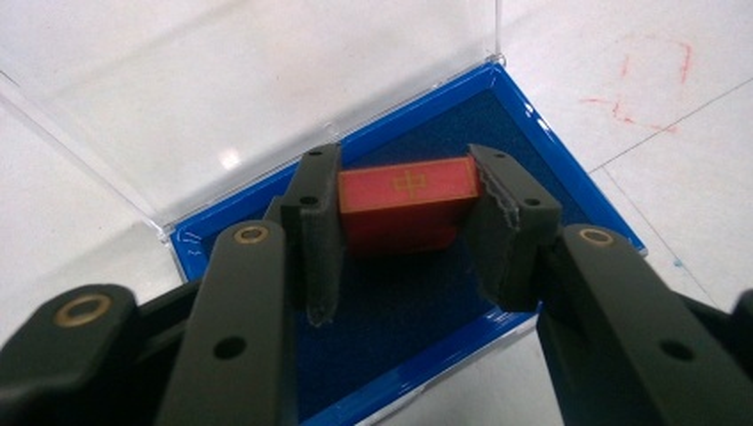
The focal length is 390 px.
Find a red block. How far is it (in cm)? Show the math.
Pixel: (405, 201)
Opposite edges: (341, 216), (475, 200)
Size in the image = √((475 − 341)² + (216 − 200)²) = 135 px
Actual size ≈ 3.3 cm
Depth = focal length × actual size ÷ size in the image = 390 × 3.3 ÷ 135 = 9.5 cm
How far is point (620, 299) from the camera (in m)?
0.062
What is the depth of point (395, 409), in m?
0.125
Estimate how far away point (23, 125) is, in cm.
16.6
